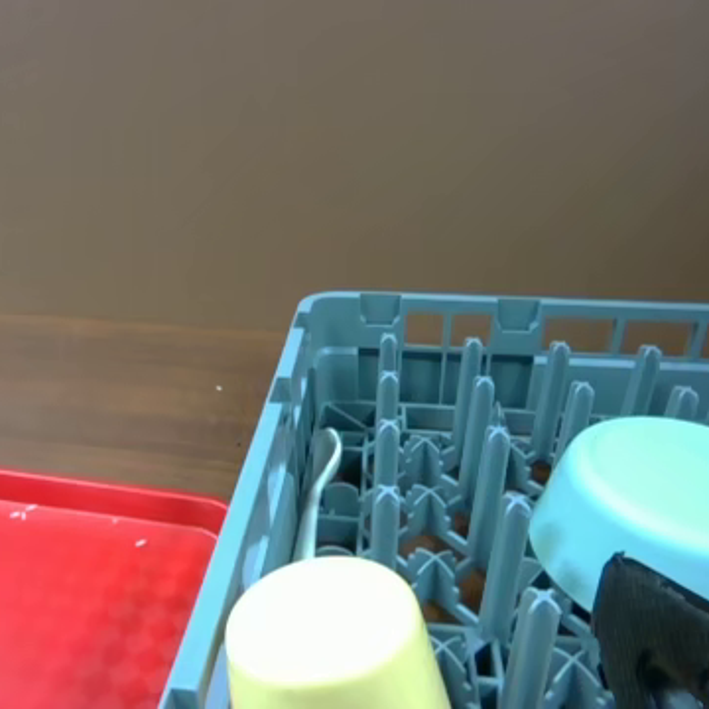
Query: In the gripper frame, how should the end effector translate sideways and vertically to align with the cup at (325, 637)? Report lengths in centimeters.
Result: Right: 0.9 centimeters; down: 6.9 centimeters.
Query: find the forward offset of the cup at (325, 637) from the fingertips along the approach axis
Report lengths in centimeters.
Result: About 5.2 centimeters.
